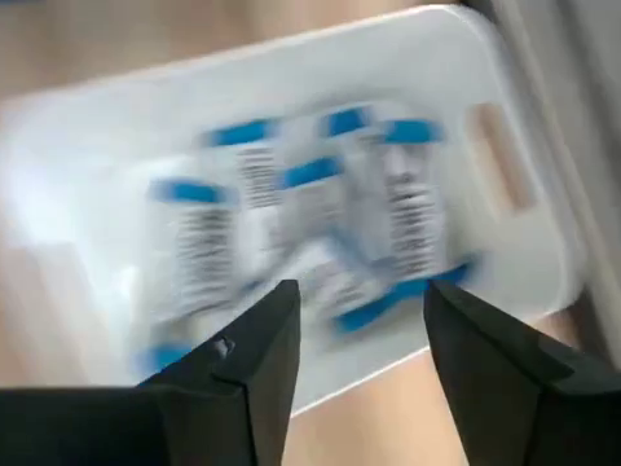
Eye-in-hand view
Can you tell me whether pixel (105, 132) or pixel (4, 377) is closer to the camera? Pixel (105, 132)
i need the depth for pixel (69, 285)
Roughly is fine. 205 millimetres
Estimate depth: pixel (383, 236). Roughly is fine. 209 millimetres
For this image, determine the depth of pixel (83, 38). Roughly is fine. 217 millimetres
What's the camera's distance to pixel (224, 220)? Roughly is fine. 207 millimetres
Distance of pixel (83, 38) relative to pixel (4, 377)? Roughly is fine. 166 millimetres
